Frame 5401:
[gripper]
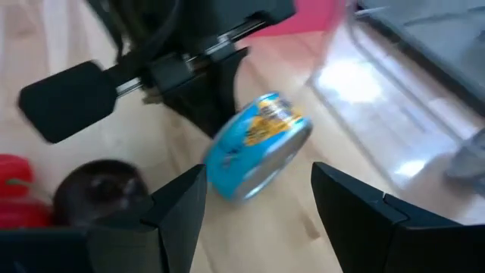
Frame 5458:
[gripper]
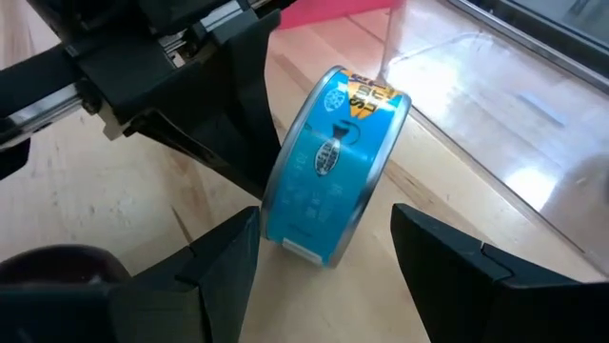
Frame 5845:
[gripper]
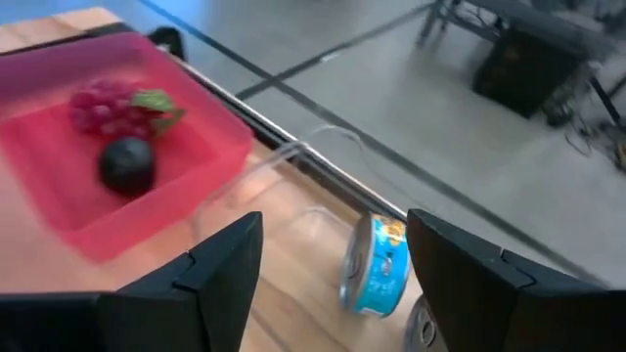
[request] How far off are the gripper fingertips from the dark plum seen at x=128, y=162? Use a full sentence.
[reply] The dark plum seen at x=128, y=162 lies roughly 265 mm from the fingertips.
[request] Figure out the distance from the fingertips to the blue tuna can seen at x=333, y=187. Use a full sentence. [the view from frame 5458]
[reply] The gap between the jaw tips and the blue tuna can seen at x=333, y=187 is about 14 mm.
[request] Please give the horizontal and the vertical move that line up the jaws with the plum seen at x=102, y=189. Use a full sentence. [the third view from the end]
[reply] For a straight-on approach to the plum seen at x=102, y=189, shift the end effector 95 mm to the left and 28 mm down.
